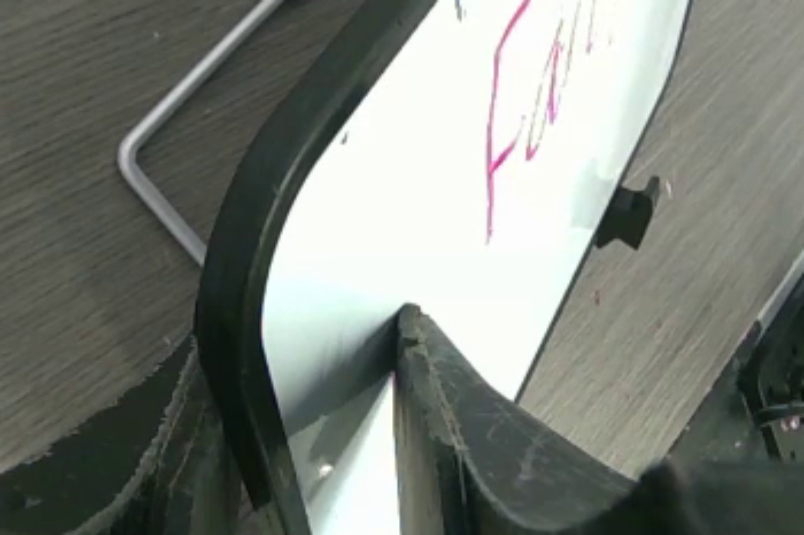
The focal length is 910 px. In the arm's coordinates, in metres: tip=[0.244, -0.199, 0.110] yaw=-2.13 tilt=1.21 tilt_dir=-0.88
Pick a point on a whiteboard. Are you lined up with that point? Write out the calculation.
Whiteboard: pixel (437, 171)
Spot straight below the gripper: (66, 358)
Error right in the picture ~ 0.002 m
Error up in the picture ~ 0.023 m
Picture right, in the arm's axes = (cos(yaw), sin(yaw)) = (cos(-2.13), sin(-2.13)) = (-0.531, -0.848)
Picture up, in the arm's axes = (-sin(yaw), cos(yaw)) = (0.848, -0.531)
Move = error right * picture right + error up * picture up = 0.002 * (-0.531, -0.848) + 0.023 * (0.848, -0.531) = (0.018, -0.014) m
Goal = tip + move = (0.244, -0.199) + (0.018, -0.014) = (0.262, -0.213) m
Length of the move = sqrt(0.018**2 + (-0.014)**2) = 0.023 m
Lined up (within 0.02 m)? 0.023 >= 0.02, so no
